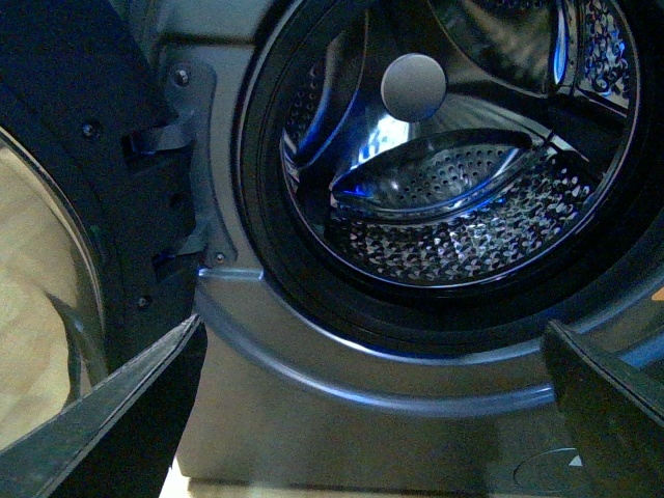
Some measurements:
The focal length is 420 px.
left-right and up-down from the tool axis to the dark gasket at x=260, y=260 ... 72 mm left / 118 mm down
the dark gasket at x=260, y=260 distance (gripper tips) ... 270 mm
